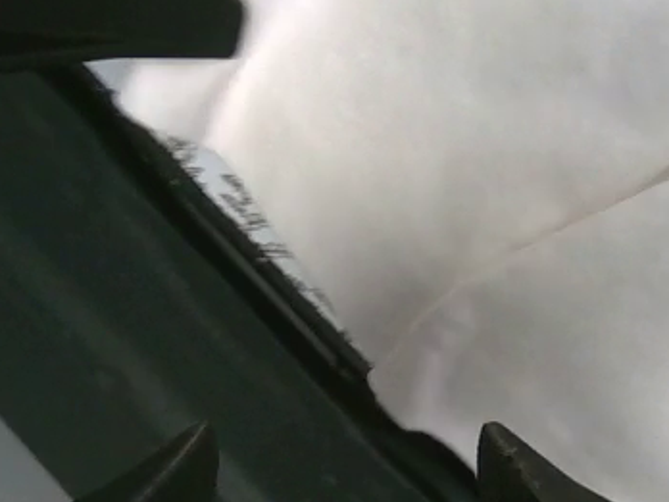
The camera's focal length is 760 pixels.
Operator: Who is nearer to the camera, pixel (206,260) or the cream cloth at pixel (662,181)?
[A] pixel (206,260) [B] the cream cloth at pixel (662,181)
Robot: B
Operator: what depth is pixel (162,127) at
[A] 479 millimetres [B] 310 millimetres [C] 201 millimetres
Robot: C
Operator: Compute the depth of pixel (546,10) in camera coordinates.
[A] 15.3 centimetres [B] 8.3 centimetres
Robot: A
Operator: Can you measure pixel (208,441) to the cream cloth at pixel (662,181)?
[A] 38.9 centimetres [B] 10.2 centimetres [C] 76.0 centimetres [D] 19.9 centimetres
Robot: B
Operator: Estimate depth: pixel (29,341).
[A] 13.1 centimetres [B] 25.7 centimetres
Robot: B
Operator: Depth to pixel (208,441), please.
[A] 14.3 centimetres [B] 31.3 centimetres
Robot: A
